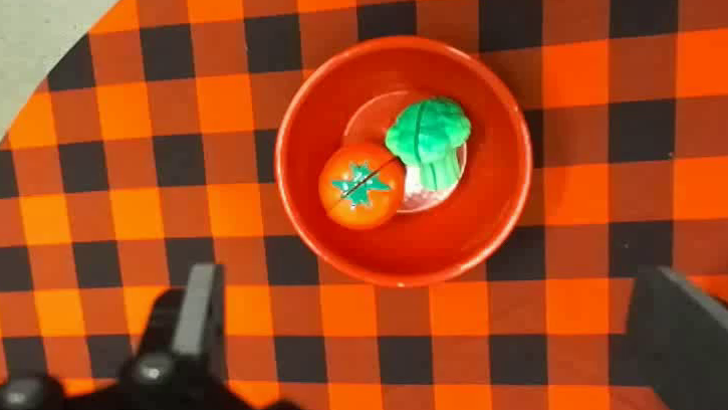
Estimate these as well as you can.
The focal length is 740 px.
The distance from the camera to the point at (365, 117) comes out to 55.8 cm.
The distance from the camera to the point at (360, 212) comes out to 52.7 cm.
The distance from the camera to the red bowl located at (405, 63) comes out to 51.4 cm.
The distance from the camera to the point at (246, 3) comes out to 54.1 cm.
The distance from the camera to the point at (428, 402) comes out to 57.7 cm.
